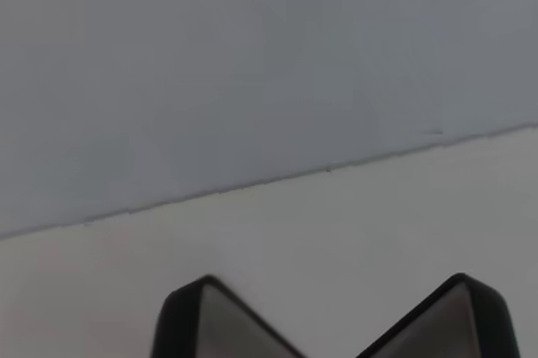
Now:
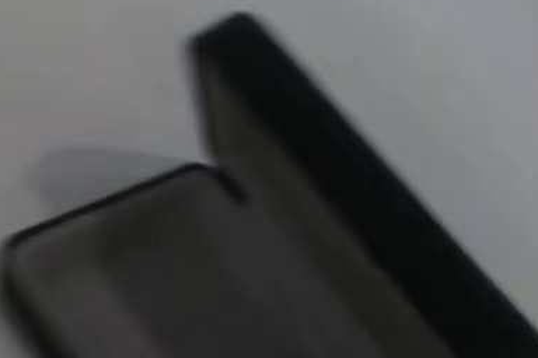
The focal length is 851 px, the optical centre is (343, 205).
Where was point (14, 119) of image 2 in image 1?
out of view
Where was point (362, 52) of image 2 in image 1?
out of view
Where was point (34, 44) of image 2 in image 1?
out of view
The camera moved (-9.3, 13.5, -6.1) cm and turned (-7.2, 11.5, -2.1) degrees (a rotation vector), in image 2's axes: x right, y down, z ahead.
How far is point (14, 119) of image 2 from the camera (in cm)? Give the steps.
Match in image 1: out of view, so can't triangulate
Depth ≈ 24.5 cm
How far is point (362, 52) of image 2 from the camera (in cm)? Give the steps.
Match in image 1: out of view, so can't triangulate
Depth ≈ 32.4 cm
